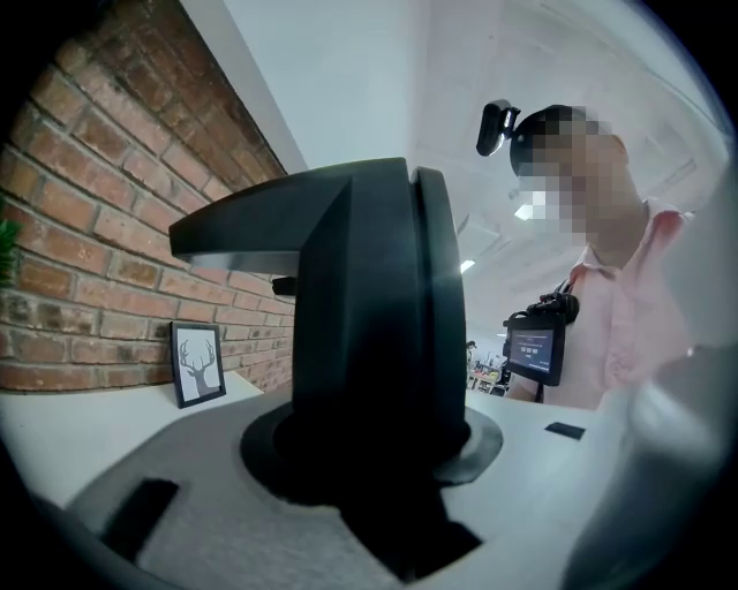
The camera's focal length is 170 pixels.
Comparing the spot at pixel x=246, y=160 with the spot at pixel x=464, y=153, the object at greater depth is the spot at pixel x=464, y=153.
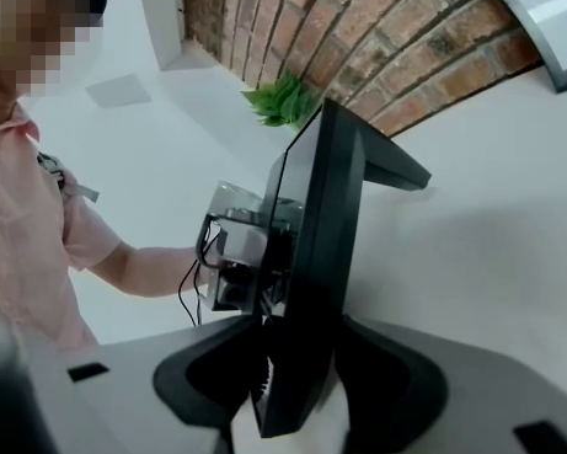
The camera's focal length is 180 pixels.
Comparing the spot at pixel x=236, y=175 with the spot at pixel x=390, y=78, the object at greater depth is the spot at pixel x=236, y=175.
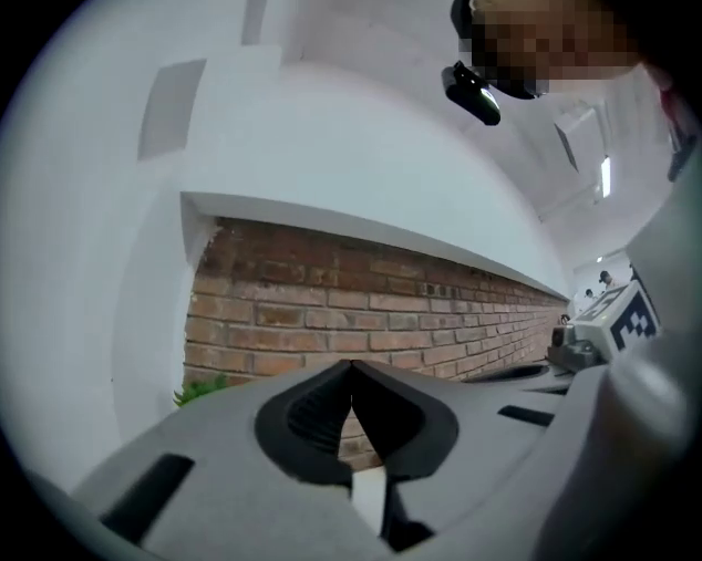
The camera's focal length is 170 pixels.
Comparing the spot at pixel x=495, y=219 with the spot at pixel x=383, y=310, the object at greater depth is the spot at pixel x=495, y=219.
